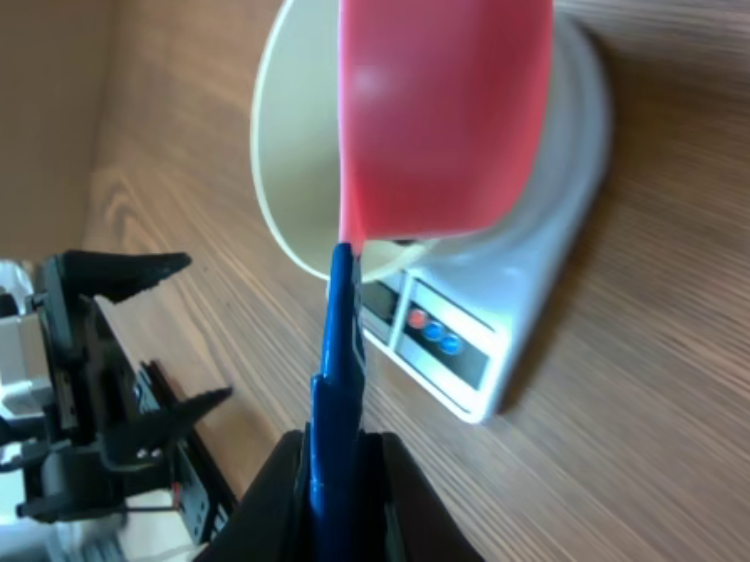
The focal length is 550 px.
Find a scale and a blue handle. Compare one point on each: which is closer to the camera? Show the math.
Scale: pixel (453, 311), depth: about 30.6 cm
Blue handle: pixel (341, 378), depth: about 7.9 cm
Comparison: 7.9 < 30.6
Closer: blue handle
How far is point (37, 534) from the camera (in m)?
0.49
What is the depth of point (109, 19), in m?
0.86
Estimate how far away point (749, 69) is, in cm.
21.9
